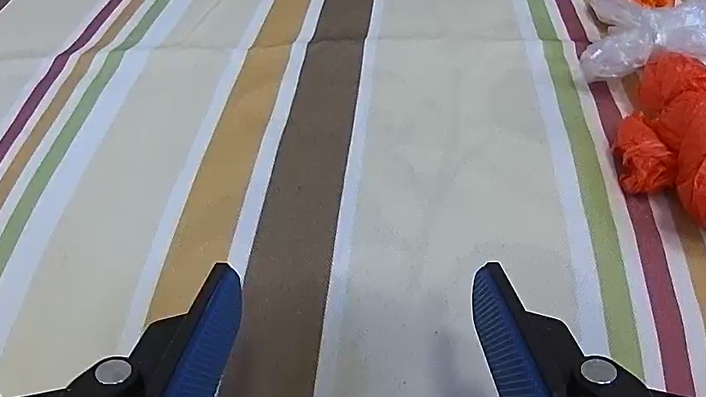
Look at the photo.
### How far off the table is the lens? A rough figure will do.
The camera is at 15 centimeters.

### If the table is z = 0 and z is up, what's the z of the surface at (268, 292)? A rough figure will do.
Its height is 0 centimeters.

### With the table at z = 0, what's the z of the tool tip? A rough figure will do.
I'd estimate 3 centimeters.

